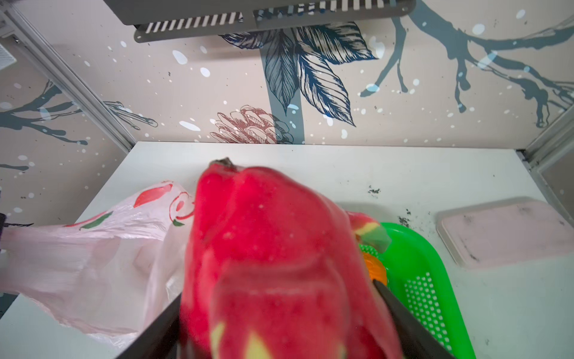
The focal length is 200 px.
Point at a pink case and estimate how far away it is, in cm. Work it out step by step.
Pixel: (493, 234)
Edge pixels: (501, 204), (511, 263)
Apparent size = sqrt((511 - 501)^2 + (263 - 204)^2) = 60 px
Actual size: about 10.5 cm
Depth = focal length * actual size / apparent size = 200 * 10.5 / 60 = 35.0 cm
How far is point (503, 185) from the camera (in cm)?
44.1
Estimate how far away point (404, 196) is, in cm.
46.0
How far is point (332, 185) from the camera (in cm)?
50.3
